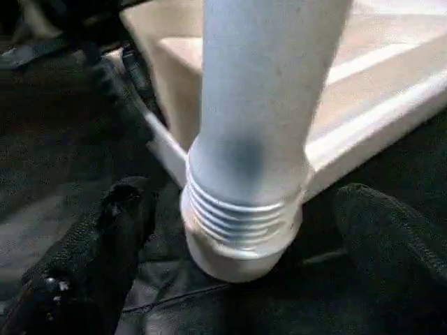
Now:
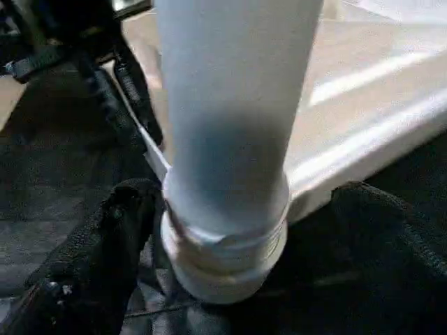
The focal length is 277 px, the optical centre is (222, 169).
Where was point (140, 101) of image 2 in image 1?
[148, 87]
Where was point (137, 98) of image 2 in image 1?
[144, 84]
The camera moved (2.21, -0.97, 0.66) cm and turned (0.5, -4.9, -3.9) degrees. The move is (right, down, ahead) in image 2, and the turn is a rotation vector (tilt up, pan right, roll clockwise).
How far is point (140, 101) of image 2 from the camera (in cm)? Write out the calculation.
Match in image 1: (148, 87)
Lens distortion: small
With the camera's turn undone = (148, 87) rotated by (-0.5, 4.9, 3.9) degrees = (179, 87)
Disparity in x = 179 - 140 = 39 px
Pixels from centre = 179 - 222 = -43 px
Depth = (focal length * move right - pixels from centre * move ahead) / disparity = (277 * 2.21 - (-43) * 0.66) / 39 = (612.17 - (-28.38)) / 39 = 640.55 / 39 = 16.4 cm
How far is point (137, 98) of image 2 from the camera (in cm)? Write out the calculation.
Match in image 1: (144, 84)
Lens distortion: small
With the camera's turn undone = (144, 84) rotated by (-0.5, 4.9, 3.9) degrees = (175, 84)
Disparity in x = 175 - 137 = 38 px
Pixels from centre = 175 - 222 = -47 px
Depth = (focal length * move right - pixels from centre * move ahead) / disparity = (277 * 2.21 - (-47) * 0.66) / 38 = (612.17 - (-31.02)) / 38 = 643.19 / 38 = 16.9 cm
